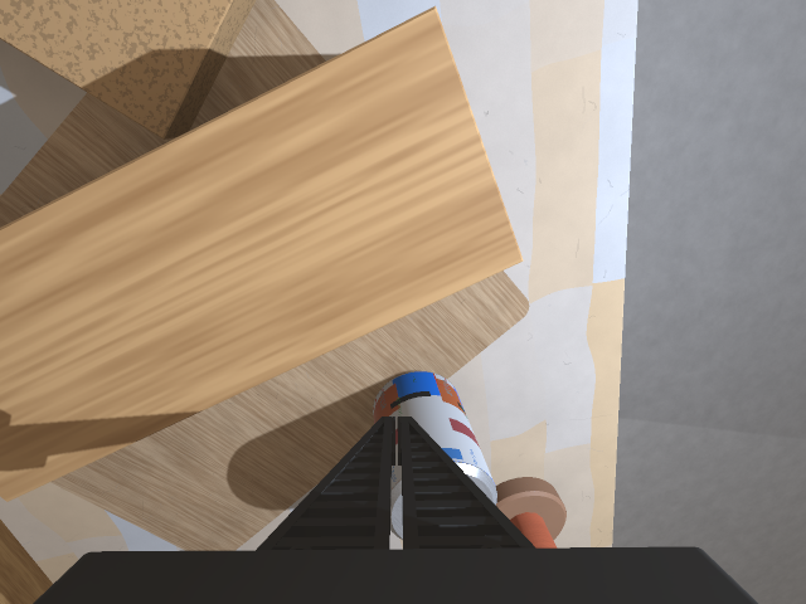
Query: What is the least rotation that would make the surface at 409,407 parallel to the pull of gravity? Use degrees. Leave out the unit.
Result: 0
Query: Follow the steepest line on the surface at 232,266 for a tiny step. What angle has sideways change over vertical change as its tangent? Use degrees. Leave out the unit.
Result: 90
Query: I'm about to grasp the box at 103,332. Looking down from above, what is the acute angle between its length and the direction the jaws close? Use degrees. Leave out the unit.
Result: 25
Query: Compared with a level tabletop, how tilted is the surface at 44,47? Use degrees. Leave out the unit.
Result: 0
